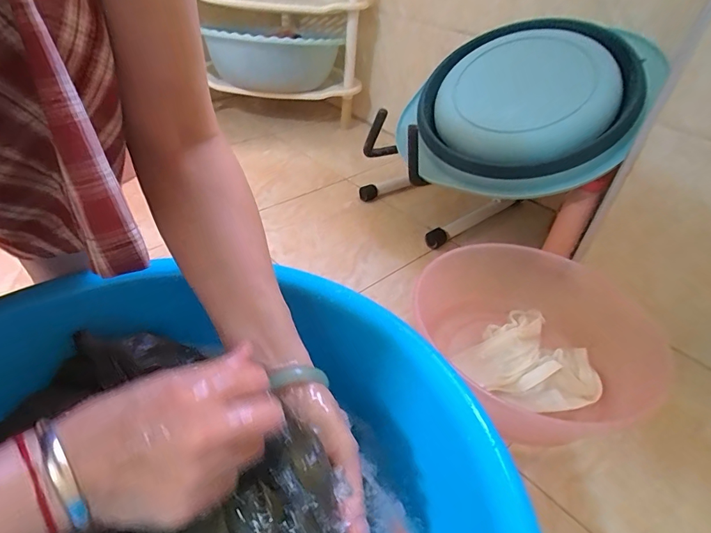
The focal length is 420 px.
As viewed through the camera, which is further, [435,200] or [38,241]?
[435,200]

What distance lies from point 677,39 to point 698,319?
0.378 metres

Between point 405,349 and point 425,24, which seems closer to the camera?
point 405,349

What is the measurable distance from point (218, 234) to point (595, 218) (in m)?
0.570

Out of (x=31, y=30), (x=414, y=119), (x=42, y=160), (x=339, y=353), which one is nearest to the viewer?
(x=31, y=30)

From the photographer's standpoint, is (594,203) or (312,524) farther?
(594,203)

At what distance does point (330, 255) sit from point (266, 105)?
2.237ft

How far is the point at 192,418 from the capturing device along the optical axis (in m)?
0.228

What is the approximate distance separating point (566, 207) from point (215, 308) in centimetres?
60.4

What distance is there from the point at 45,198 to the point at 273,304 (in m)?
0.170

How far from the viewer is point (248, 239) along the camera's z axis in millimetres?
335

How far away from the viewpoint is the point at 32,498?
0.660 feet

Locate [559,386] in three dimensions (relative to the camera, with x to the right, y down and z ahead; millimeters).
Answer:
(253, 148, 514)

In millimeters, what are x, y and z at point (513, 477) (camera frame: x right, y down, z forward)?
(106, 141, 279)

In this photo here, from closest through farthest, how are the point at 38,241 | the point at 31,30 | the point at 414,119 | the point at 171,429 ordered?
the point at 31,30
the point at 171,429
the point at 38,241
the point at 414,119

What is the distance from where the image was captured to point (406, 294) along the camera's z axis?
0.672m

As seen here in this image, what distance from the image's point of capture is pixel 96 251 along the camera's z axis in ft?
0.750

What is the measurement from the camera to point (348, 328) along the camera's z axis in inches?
15.37

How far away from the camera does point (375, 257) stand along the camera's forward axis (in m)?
0.739

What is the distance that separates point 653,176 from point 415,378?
43.7 cm

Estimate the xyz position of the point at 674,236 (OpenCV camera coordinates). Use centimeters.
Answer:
(42.7, -4.1, 55.5)

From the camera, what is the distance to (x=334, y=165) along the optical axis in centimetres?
100.9

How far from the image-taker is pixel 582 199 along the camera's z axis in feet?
2.132
